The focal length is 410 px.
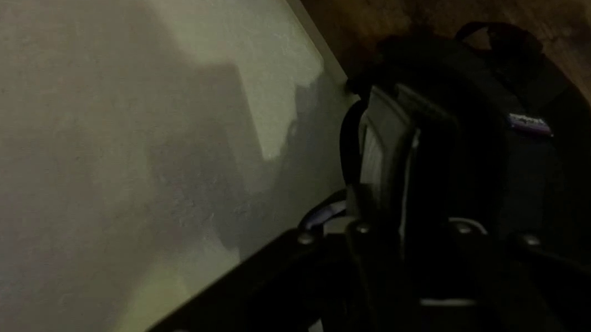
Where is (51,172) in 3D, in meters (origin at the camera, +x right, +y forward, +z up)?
(-0.129, 0.223, -0.004)

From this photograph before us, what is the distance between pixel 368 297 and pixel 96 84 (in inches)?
9.55

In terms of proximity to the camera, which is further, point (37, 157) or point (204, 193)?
point (204, 193)

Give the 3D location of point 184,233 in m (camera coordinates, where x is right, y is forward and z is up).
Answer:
(-0.073, 0.271, -0.045)

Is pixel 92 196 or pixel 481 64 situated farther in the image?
pixel 481 64

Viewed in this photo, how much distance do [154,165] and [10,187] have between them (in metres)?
0.084

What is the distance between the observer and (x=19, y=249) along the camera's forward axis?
19.7 centimetres

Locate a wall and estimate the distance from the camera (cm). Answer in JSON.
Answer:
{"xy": [44, 145], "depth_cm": 22.6}

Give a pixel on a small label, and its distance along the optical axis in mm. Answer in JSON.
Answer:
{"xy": [530, 124], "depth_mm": 302}

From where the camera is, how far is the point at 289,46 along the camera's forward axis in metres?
0.500

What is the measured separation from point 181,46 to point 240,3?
136 mm

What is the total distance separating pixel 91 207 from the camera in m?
0.231

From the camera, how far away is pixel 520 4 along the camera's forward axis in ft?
1.413

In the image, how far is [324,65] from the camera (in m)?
0.547

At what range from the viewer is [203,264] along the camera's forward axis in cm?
27.1

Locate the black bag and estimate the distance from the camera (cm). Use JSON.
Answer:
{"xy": [536, 189], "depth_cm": 28.7}

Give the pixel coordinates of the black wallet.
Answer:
(390,140)

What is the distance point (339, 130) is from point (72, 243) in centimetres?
35.6

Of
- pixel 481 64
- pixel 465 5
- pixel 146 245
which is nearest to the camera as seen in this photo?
pixel 146 245

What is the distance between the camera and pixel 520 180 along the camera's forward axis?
0.944ft

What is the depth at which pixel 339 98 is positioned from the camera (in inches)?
21.89
